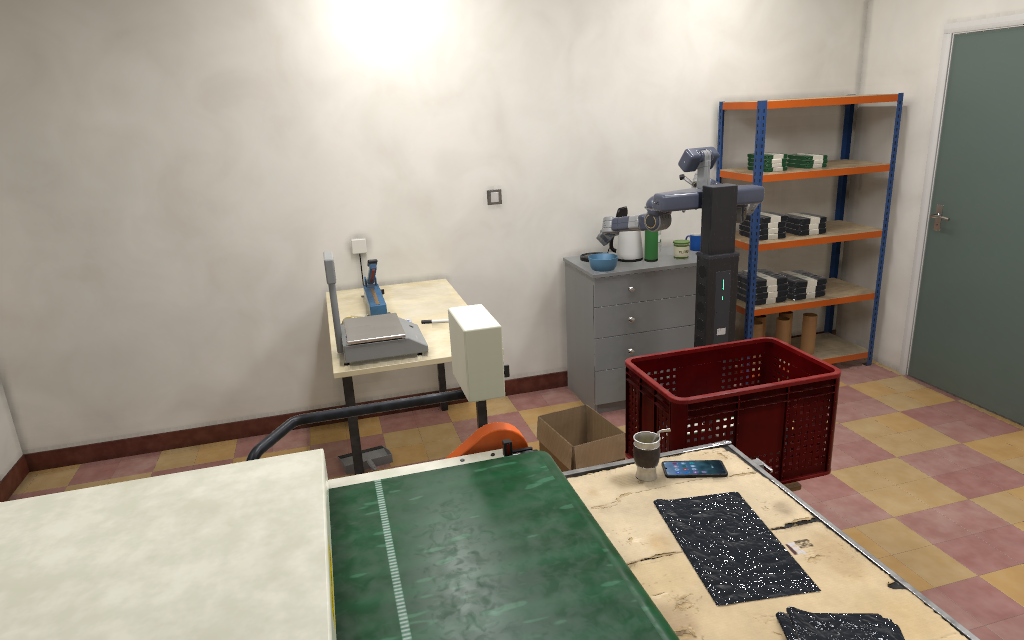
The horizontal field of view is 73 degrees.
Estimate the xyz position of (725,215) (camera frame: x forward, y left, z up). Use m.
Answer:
(3.136, -0.975, 0.477)

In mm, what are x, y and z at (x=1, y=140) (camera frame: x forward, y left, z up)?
(3226, 2399, 844)

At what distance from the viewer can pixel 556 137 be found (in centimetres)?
395.0

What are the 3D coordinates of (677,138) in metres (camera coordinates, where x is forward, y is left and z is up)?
(4.156, -1.002, 1.099)

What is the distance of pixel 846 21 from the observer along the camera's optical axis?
13.930ft

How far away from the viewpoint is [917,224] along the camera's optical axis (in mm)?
4105

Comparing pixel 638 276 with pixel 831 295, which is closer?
pixel 638 276

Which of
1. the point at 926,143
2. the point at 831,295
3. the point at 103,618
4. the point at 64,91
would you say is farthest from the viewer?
the point at 831,295

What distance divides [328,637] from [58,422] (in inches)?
132.91

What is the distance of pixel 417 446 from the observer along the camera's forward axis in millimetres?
3731

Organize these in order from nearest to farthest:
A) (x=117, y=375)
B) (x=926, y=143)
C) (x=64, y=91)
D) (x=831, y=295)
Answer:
(x=64, y=91) → (x=117, y=375) → (x=926, y=143) → (x=831, y=295)

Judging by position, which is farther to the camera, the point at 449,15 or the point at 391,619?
the point at 449,15

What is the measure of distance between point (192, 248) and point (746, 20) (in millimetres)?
3397

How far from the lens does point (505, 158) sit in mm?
3903

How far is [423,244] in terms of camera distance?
3913 millimetres

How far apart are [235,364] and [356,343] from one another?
147.8 cm

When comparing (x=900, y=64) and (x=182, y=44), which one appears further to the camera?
(x=900, y=64)

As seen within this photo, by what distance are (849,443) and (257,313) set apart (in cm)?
321.5

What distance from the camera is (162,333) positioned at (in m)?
3.662

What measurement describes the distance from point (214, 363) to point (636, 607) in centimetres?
318.6

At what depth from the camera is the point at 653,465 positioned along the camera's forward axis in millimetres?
1809

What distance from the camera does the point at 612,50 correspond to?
3.898 m

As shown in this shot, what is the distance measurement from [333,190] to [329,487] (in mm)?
2377
